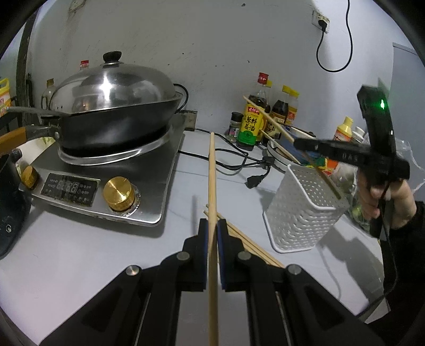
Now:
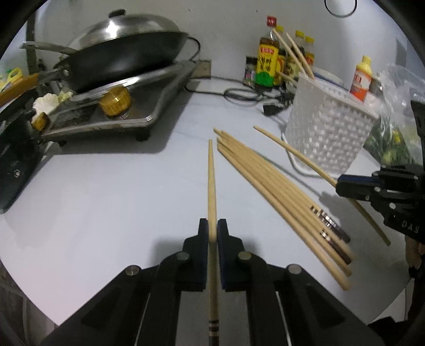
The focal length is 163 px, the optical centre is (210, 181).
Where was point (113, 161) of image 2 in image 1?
[116, 241]
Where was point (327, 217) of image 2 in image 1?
hidden
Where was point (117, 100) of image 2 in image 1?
[123, 198]
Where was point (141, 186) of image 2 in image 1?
hidden
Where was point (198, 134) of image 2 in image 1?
[191, 215]
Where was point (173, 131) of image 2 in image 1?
[167, 210]
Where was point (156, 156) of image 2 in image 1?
[155, 241]
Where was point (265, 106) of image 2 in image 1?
[249, 177]
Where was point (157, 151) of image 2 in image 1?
[156, 236]
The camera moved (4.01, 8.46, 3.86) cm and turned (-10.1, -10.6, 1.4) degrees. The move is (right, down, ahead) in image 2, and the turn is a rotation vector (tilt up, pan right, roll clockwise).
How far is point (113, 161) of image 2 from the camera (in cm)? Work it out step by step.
In image 1: (116, 241)
Lens distortion: too large to triangulate
Estimated depth: about 20.8 cm
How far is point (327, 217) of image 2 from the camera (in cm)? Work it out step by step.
In image 1: hidden, so can't triangulate
Estimated depth: about 14.8 cm
